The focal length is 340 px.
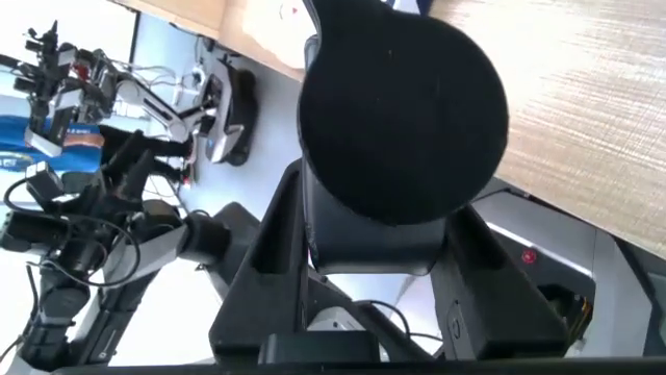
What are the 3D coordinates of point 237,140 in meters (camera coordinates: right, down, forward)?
(-0.560, -0.280, 2.061)

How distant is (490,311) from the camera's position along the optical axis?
0.07 m

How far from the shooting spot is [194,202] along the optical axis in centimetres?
269.9

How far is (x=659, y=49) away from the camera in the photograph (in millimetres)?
270

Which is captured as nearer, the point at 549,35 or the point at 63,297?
the point at 549,35

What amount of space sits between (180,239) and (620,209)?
20.16 inches

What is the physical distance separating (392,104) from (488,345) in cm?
5.2

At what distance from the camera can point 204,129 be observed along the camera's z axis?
6.996 feet

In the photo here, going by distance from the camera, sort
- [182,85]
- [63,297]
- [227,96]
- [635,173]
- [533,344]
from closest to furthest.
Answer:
[533,344] < [635,173] < [63,297] < [227,96] < [182,85]

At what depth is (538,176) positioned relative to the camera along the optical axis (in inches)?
12.75

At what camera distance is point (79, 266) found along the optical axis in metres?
0.47

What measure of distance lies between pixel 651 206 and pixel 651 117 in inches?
2.82

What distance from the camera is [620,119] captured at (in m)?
0.28

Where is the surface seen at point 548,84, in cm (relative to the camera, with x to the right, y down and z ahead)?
(21.1, -9.8, 32.5)

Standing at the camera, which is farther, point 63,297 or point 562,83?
point 63,297

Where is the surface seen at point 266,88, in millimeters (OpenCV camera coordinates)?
(-386, -600, 2076)

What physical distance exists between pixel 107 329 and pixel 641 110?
687 millimetres

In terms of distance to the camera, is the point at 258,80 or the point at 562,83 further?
the point at 258,80

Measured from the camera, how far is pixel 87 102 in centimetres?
149.7

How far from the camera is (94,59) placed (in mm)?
1860

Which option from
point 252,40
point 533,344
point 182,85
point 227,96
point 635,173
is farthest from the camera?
point 182,85

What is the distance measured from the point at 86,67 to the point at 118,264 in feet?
6.29

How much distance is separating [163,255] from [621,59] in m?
0.56
